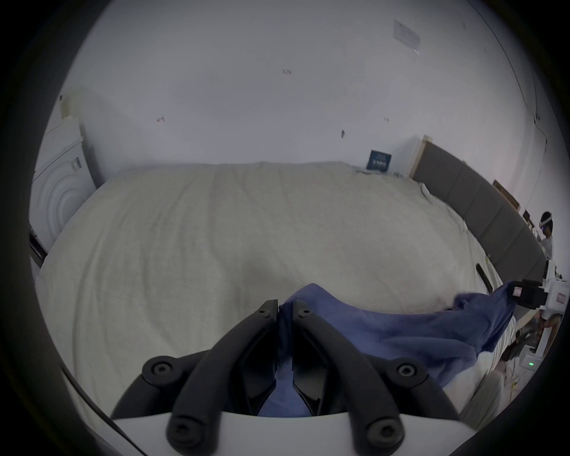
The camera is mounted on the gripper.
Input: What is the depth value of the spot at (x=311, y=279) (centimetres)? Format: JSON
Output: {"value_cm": 34}
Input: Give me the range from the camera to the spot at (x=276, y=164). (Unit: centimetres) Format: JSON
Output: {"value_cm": 80}
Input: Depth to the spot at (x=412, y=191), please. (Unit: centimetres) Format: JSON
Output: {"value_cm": 75}
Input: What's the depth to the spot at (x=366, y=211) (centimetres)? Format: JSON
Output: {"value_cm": 55}
